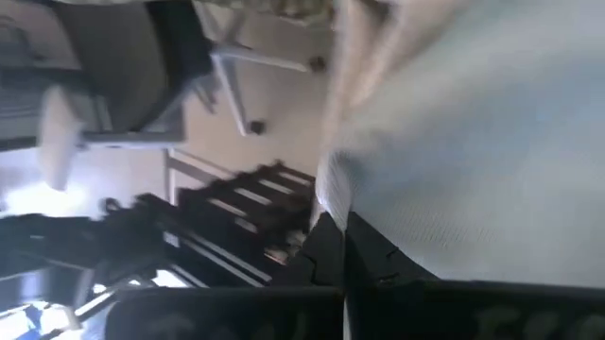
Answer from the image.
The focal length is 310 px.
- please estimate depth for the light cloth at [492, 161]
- 134 millimetres
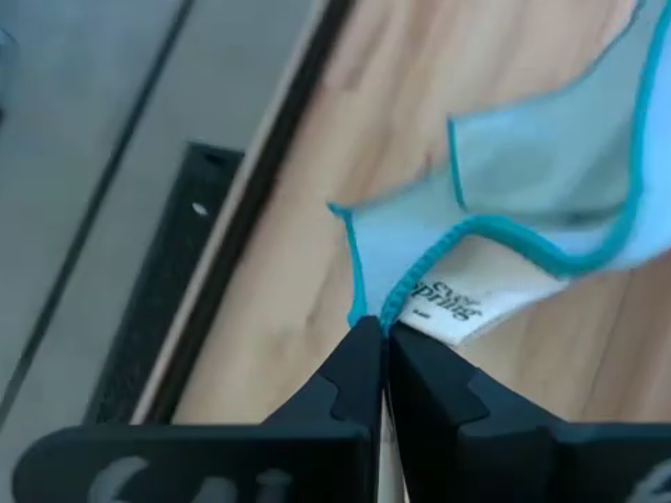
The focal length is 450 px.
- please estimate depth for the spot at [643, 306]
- 317 millimetres
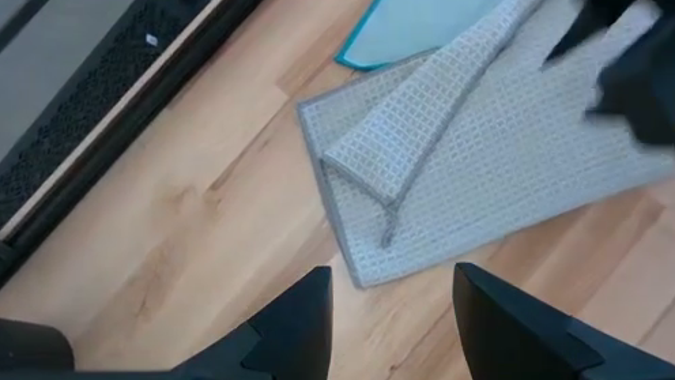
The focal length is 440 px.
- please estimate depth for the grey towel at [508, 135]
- 371 millimetres
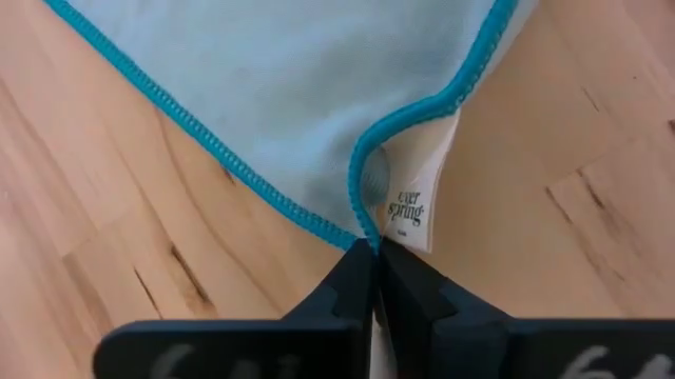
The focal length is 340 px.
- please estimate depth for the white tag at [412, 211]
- 103 millimetres
